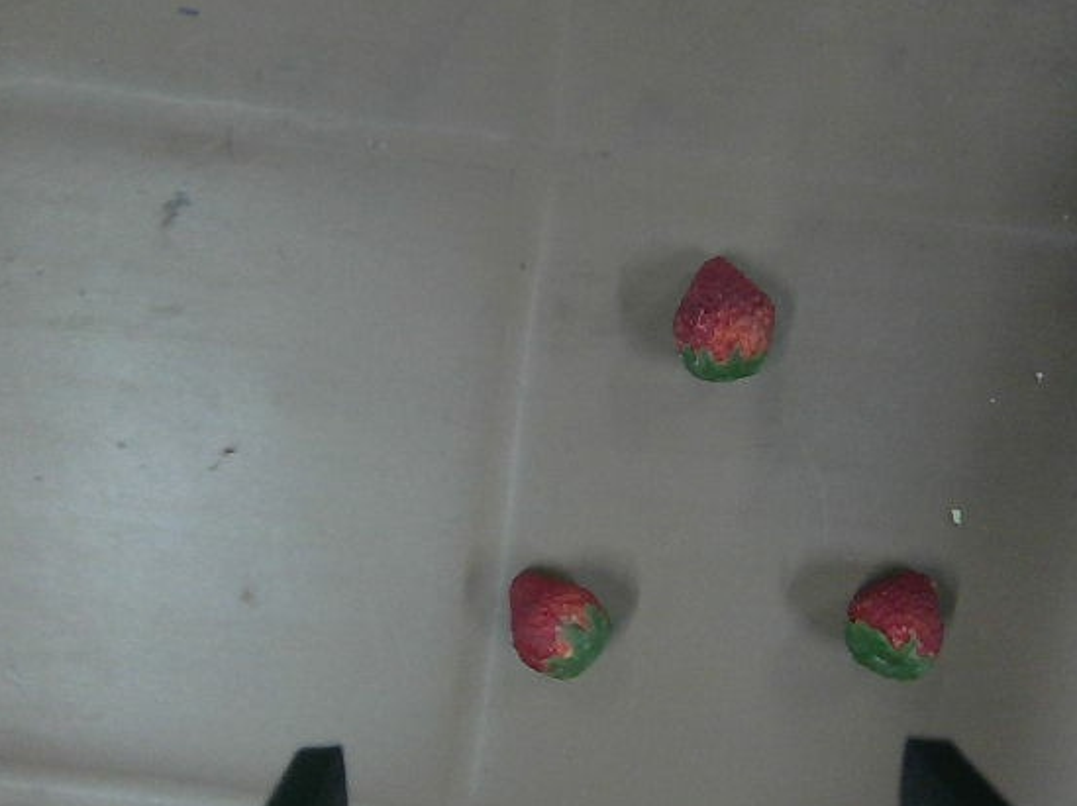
depth reading for the strawberry located at column 724, row 322: 277 millimeters.
width of the strawberry located at column 724, row 322: 30 millimeters.
